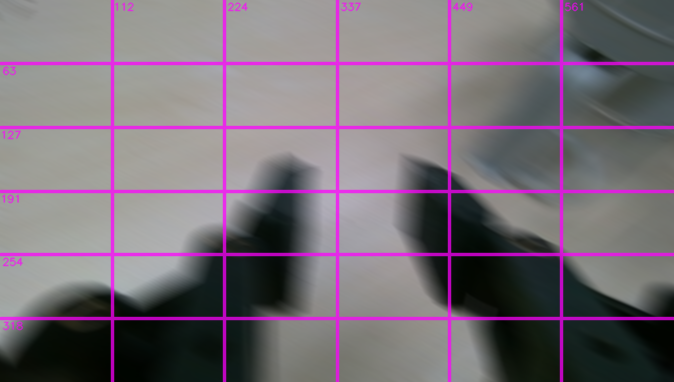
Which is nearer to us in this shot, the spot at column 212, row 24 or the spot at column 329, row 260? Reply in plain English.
The nearer one is the spot at column 329, row 260.
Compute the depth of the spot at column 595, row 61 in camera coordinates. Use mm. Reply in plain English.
I'd estimate 142 millimeters.
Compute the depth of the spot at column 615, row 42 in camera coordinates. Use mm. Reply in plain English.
About 132 millimeters from the camera.
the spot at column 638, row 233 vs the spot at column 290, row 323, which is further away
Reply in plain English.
It's the spot at column 638, row 233.
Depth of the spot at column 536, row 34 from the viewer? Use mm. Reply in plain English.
The depth is 348 millimeters.
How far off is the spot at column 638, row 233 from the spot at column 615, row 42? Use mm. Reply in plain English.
Approximately 141 millimeters.
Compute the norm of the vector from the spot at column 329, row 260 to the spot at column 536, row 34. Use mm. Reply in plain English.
About 335 millimeters, straight-line.
